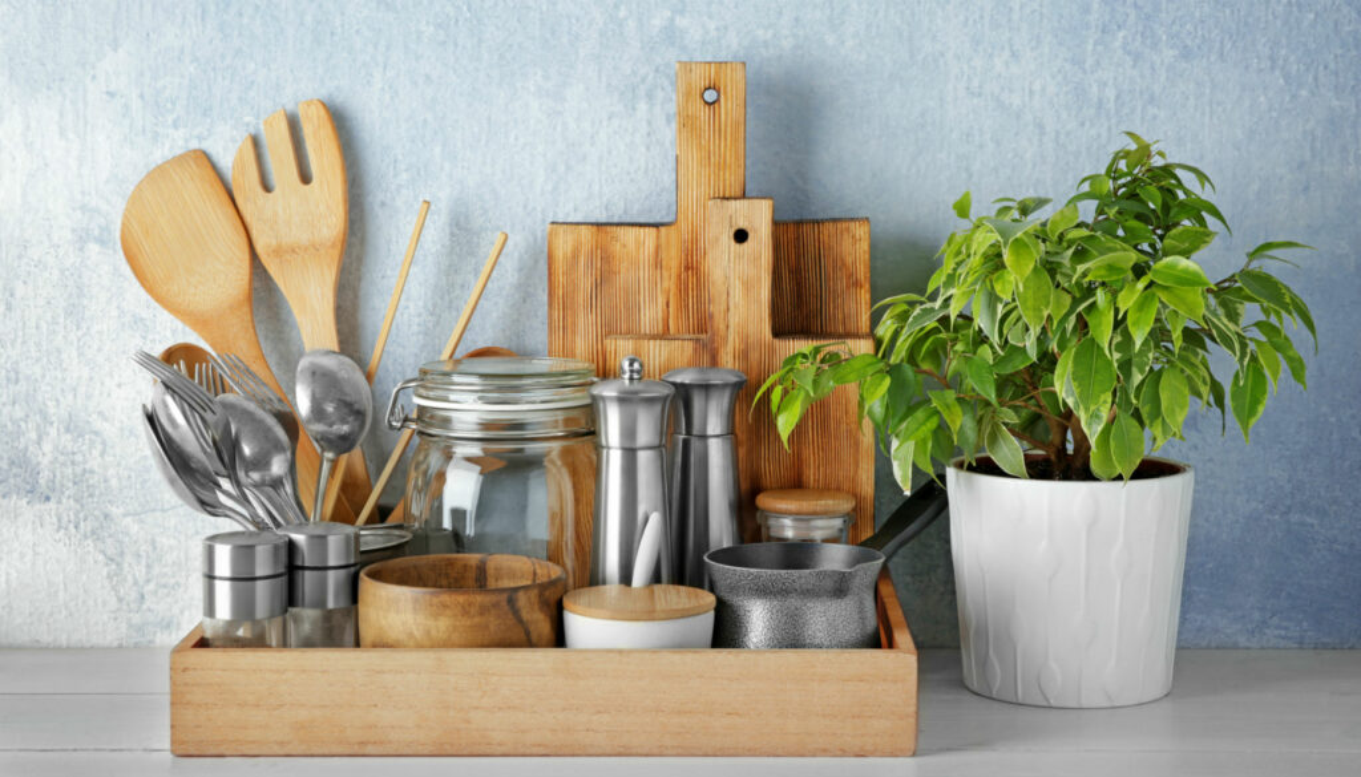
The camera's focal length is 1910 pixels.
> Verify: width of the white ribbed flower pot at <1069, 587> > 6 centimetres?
Yes.
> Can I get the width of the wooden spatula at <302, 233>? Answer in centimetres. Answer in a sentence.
The width across the wooden spatula at <302, 233> works out to 6.4 centimetres.
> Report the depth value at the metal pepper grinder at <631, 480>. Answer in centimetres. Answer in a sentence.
Judging by eye, the metal pepper grinder at <631, 480> is 110.8 centimetres from the camera.
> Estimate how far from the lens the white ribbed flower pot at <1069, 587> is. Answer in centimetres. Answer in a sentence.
The distance from the camera to the white ribbed flower pot at <1069, 587> is 107.8 centimetres.
